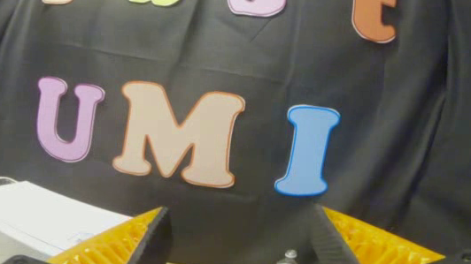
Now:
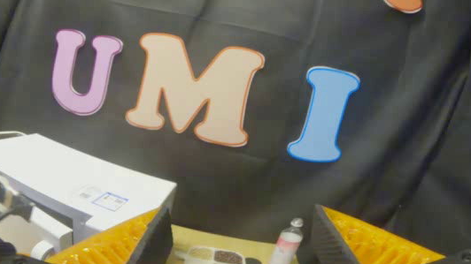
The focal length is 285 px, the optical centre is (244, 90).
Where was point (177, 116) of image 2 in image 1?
[163, 162]
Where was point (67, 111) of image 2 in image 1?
[54, 159]
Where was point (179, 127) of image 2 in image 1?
[166, 172]
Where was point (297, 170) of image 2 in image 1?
[285, 205]
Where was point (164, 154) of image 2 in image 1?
[153, 199]
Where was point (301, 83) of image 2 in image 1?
[282, 123]
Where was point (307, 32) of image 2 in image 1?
[285, 72]
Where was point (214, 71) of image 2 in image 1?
[197, 116]
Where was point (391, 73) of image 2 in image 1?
[370, 104]
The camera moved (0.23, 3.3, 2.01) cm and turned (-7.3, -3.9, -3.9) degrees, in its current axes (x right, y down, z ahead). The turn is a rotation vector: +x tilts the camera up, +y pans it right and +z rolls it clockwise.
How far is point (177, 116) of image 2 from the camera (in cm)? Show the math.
In image 1: (163, 162)
Lens distortion: too large to triangulate
Depth by eye ≈ 81.1 cm
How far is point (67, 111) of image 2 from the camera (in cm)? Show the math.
In image 1: (54, 159)
Lens distortion: too large to triangulate
Depth by eye ≈ 81.9 cm
